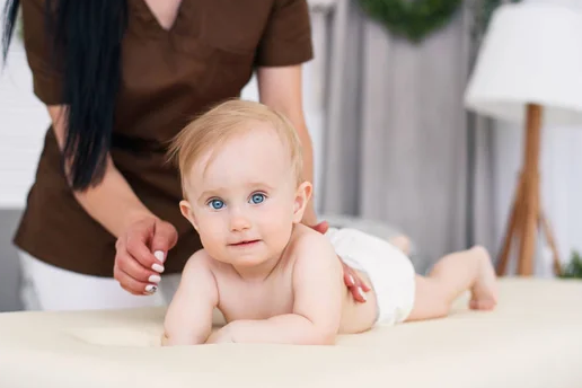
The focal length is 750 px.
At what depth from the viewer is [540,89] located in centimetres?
250

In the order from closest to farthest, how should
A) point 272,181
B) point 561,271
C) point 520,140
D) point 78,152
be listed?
point 272,181 < point 78,152 < point 561,271 < point 520,140

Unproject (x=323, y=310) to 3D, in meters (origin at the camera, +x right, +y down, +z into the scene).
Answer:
(0.04, 0.13, 0.85)

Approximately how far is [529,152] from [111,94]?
1.87 m

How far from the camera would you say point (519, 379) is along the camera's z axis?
2.62ft

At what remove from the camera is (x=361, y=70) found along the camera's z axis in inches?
136

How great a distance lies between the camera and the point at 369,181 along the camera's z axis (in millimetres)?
3369

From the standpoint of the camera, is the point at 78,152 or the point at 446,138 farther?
the point at 446,138

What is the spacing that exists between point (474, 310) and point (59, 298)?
0.74 metres

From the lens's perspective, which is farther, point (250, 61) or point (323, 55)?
point (323, 55)

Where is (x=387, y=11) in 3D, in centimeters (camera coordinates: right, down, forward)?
(42, -80, 331)

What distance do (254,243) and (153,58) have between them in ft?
1.70

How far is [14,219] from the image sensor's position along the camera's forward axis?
2939mm

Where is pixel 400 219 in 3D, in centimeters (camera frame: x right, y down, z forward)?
(49, 11, 339)

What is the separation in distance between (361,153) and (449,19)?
0.71 m

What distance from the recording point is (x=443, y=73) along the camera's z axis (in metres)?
3.36

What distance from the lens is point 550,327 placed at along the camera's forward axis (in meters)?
0.96

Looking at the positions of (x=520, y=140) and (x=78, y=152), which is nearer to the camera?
(x=78, y=152)

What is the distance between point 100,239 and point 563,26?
1828 mm

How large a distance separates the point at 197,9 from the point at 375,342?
2.22 ft

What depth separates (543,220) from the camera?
2.69 metres

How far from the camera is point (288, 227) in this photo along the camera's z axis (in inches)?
33.9

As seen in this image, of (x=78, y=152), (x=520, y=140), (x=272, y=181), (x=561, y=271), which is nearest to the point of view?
(x=272, y=181)
